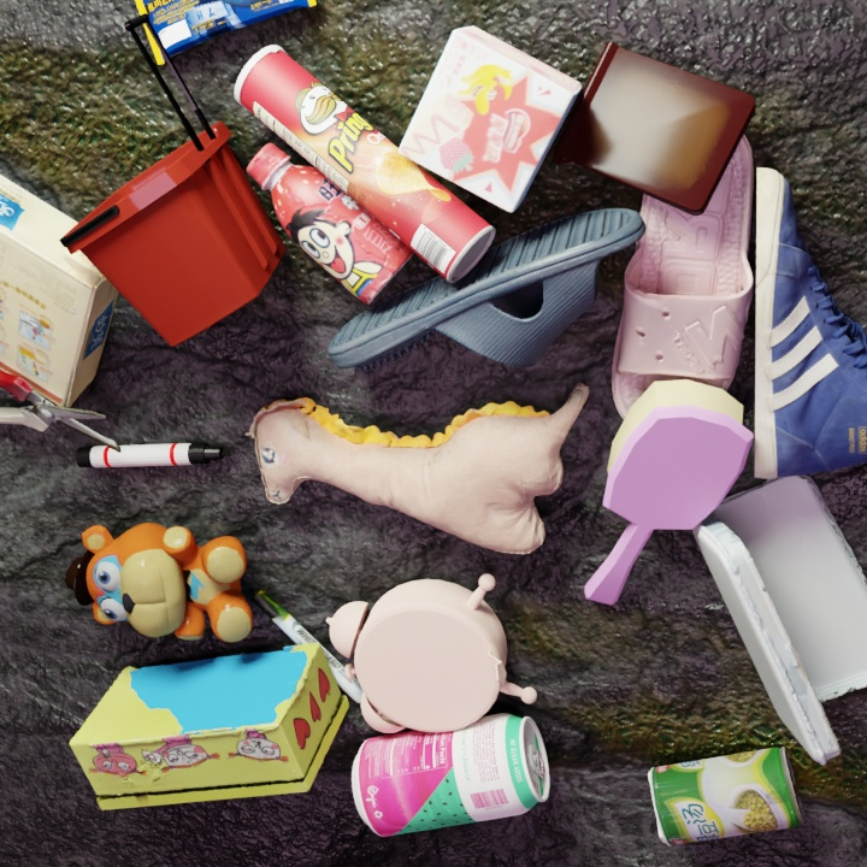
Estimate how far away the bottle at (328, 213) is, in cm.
84.8
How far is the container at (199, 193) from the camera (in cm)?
82.2
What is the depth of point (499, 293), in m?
0.80
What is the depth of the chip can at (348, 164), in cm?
80.6
